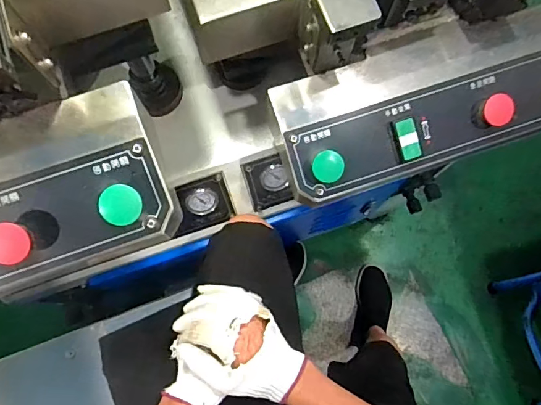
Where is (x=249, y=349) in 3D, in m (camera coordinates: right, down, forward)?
(-0.023, 0.163, 0.470)

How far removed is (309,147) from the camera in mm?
548

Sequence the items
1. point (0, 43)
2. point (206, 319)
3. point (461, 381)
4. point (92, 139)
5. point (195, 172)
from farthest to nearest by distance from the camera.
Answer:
point (461, 381) → point (195, 172) → point (206, 319) → point (92, 139) → point (0, 43)

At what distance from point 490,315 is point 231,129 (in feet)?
3.542

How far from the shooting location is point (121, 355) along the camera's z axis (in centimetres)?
69.7

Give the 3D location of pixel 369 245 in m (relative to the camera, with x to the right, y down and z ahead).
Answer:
(0.314, 0.140, 1.371)

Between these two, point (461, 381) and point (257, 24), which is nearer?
point (257, 24)

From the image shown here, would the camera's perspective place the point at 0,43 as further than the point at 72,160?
No

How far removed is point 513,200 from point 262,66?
1.076 meters

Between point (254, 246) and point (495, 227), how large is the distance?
1069 mm

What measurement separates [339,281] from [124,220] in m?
1.028

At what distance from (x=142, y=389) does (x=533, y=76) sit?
29.10 inches

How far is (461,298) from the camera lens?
135.1 centimetres

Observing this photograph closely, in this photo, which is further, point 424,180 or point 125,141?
point 424,180

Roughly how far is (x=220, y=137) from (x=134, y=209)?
299mm

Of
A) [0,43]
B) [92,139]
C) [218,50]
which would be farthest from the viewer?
[218,50]

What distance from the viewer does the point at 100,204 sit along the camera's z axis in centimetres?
41.2

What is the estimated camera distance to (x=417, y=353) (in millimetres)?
1320

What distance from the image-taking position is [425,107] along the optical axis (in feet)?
1.846

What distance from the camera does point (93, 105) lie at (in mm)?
432

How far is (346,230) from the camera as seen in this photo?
1.378 m

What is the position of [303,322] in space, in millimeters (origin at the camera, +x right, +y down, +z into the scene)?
(102, 370, 1313)

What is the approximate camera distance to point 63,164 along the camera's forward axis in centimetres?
42.3
